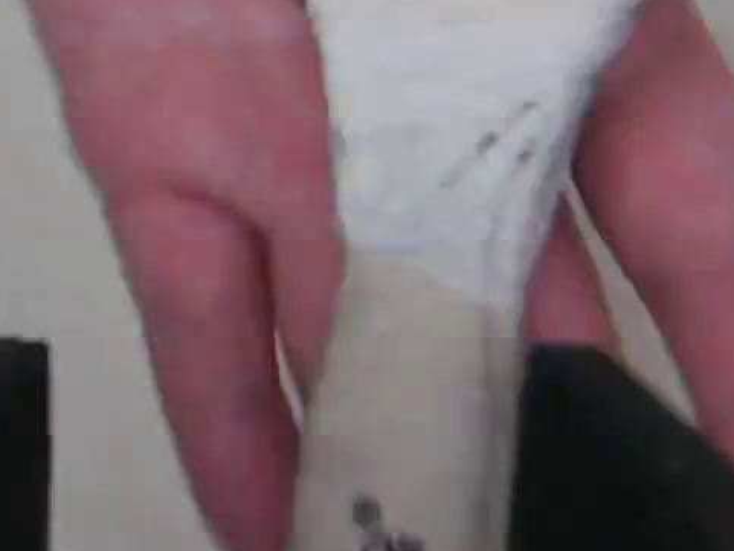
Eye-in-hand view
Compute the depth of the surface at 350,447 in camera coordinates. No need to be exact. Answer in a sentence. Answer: That's 119 mm.
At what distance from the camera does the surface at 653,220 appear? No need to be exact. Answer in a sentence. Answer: The surface at 653,220 sits about 137 mm away.
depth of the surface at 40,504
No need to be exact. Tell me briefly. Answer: Maybe 118 mm.
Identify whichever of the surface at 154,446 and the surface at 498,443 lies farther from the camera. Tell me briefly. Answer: The surface at 154,446.
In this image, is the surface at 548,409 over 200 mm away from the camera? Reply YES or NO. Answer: NO.
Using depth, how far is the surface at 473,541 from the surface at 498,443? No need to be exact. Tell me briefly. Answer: Close to 8 mm.
